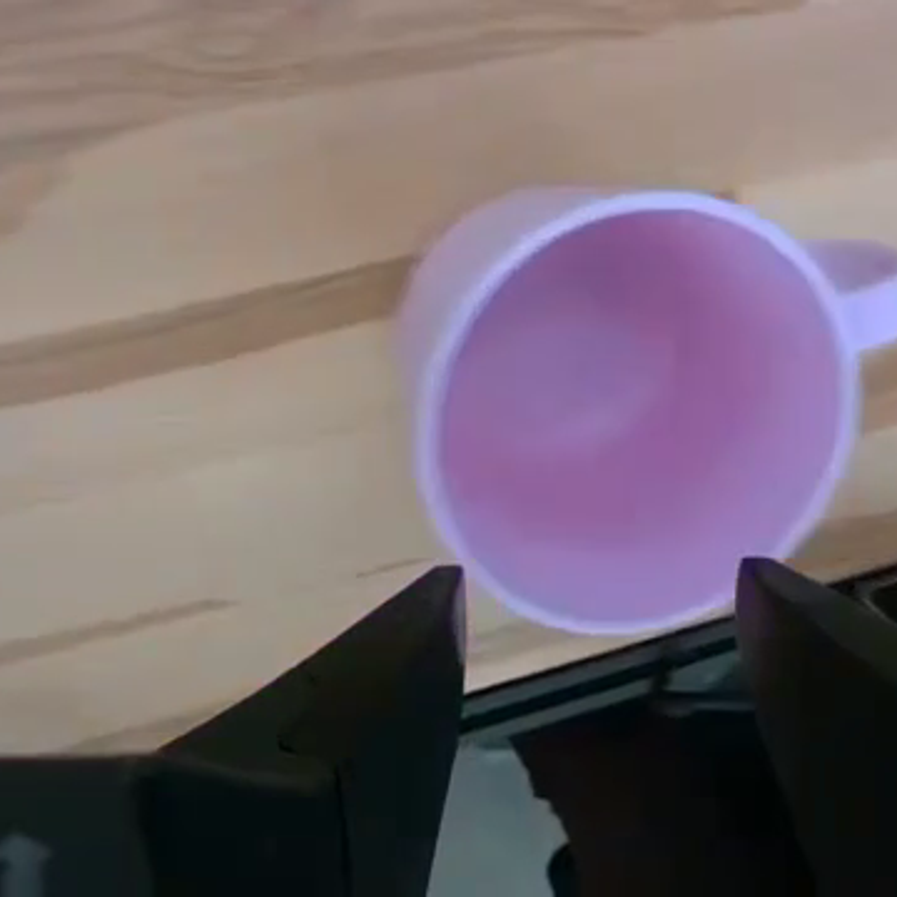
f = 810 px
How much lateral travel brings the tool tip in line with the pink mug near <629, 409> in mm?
right by 22
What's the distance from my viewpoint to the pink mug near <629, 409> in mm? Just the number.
249
